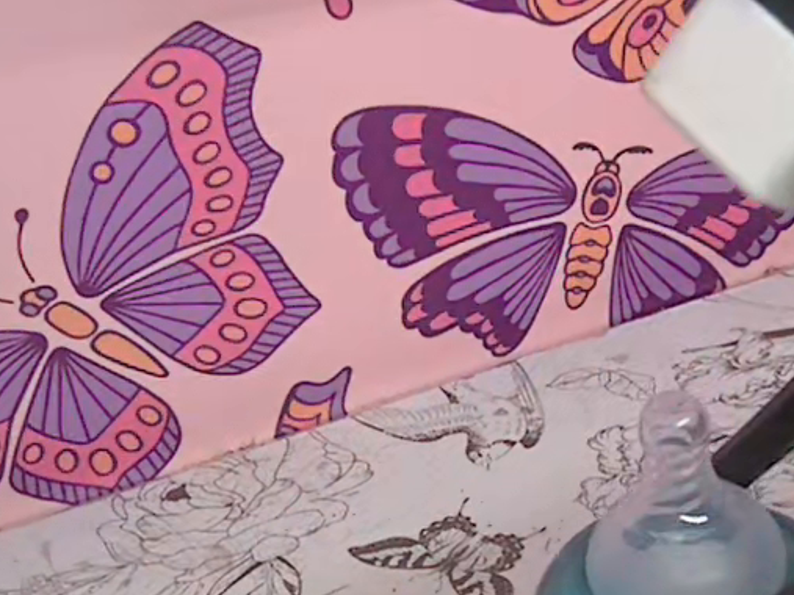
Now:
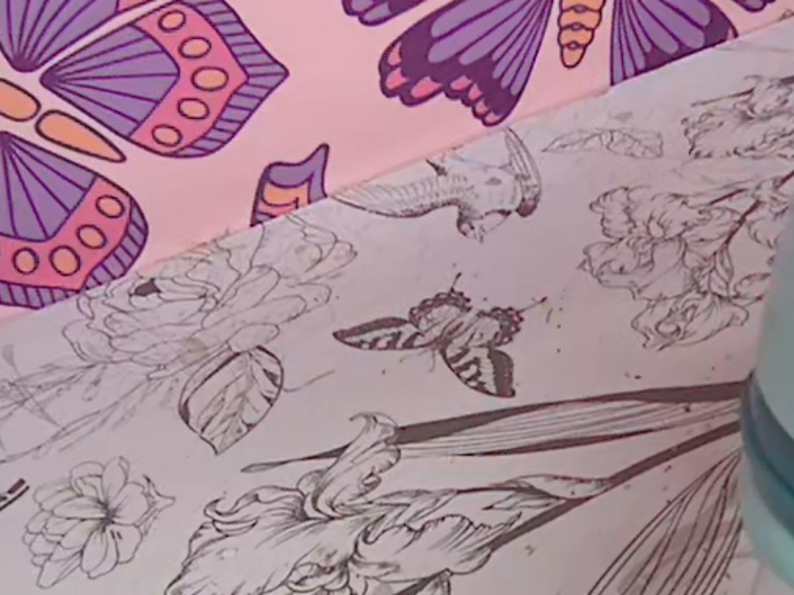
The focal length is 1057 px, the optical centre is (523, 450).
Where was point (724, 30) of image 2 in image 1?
[713, 282]
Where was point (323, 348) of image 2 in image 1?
[339, 563]
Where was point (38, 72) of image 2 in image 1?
[99, 298]
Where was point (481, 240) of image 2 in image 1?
[487, 468]
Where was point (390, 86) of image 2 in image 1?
[411, 320]
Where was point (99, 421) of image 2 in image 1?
out of view
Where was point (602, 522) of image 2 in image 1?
out of view
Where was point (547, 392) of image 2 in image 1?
out of view
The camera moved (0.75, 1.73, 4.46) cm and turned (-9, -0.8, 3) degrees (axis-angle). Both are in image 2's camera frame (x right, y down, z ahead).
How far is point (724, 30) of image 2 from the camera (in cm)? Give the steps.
Same point in image 1: (713, 282)
Lens distortion: small, but non-square pixels can throw off triangulation
Depth ≈ 69.7 cm
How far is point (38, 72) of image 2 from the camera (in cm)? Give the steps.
Same point in image 1: (99, 298)
Lens distortion: small, but non-square pixels can throw off triangulation
Depth ≈ 50.6 cm
